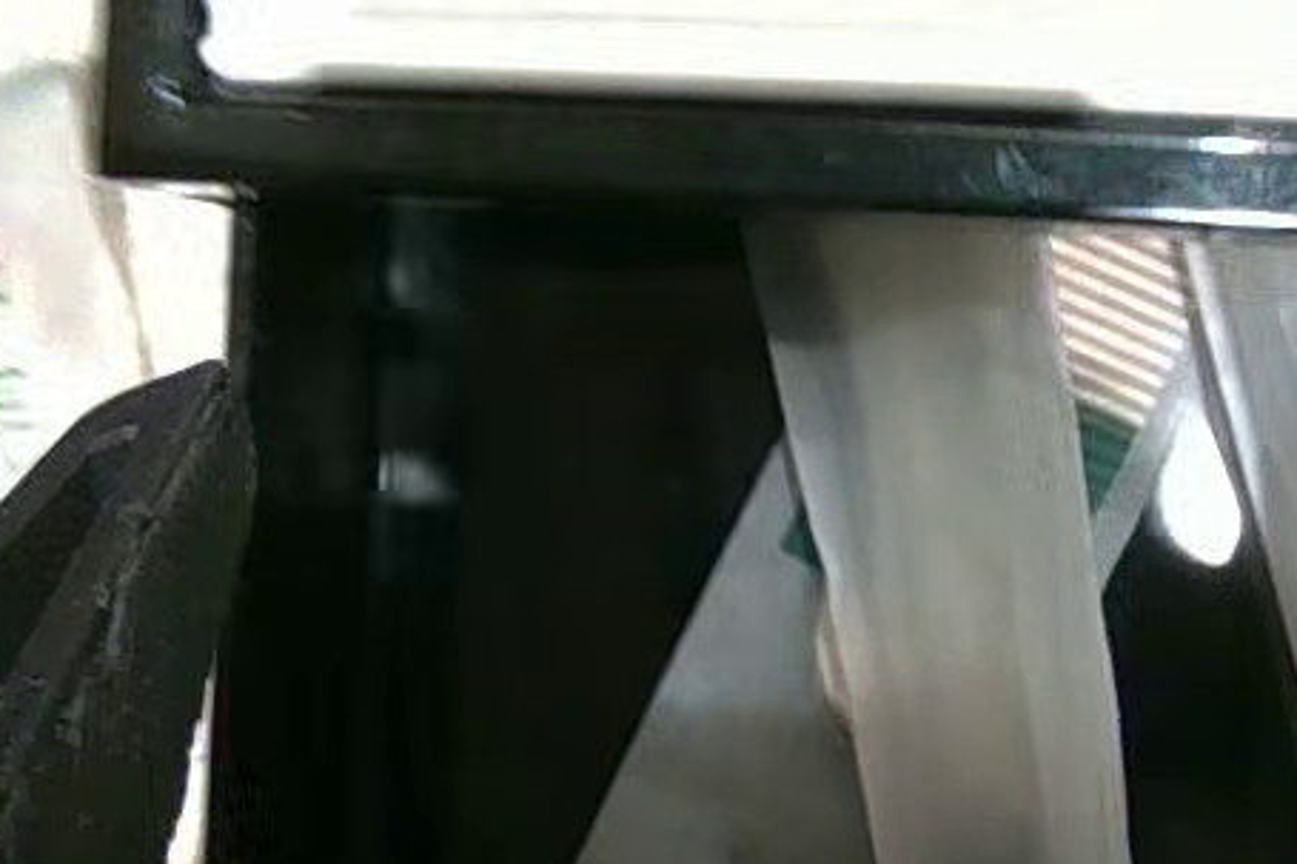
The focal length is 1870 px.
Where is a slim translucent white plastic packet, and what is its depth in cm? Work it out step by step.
Position in the image: (905, 303)
Edge pixels: (852, 734), (1111, 696)
Span in the image = √((1111 - 852)² + (734 - 696)²) = 262 px
Real span ≈ 2.8 cm
Distance from the camera = focal length × real span / span in the image = 1870 × 2.8 / 262 = 20.0 cm
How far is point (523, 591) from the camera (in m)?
0.211
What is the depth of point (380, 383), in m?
0.210
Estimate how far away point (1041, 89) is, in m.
0.156
